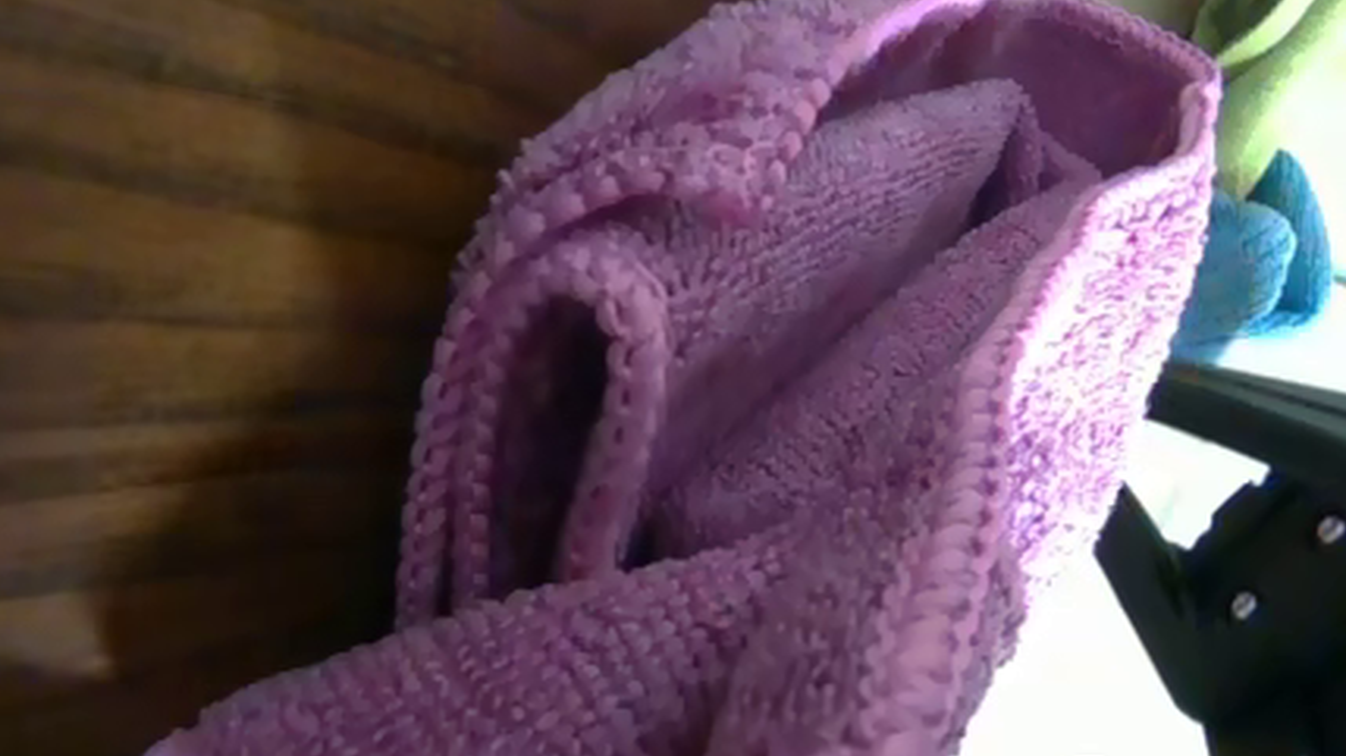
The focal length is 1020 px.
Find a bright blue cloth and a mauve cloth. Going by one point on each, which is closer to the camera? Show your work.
Bright blue cloth: at (1265, 268), depth ≈ 37.9 cm
Mauve cloth: at (833, 255), depth ≈ 8.5 cm
Compare the depths: 8.5 < 37.9
Closer: mauve cloth
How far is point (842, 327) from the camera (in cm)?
9.0
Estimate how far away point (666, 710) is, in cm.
6.4
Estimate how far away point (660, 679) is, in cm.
6.4
